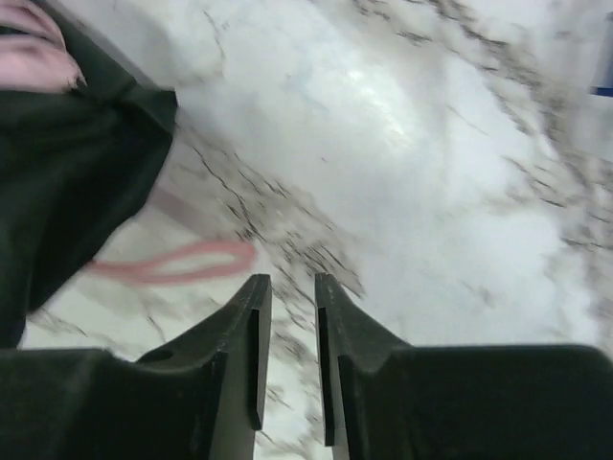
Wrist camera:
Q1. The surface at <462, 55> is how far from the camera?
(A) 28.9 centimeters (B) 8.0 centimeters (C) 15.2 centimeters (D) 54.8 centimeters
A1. C

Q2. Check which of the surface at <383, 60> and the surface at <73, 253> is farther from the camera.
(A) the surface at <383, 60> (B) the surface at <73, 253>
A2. A

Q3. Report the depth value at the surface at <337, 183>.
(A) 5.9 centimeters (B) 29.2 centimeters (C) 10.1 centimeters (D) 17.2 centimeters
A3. D

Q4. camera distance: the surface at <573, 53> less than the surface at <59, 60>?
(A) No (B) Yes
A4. A

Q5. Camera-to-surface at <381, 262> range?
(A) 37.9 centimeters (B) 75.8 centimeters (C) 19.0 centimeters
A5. C

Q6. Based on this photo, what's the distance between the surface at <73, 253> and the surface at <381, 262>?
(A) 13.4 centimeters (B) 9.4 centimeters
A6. A

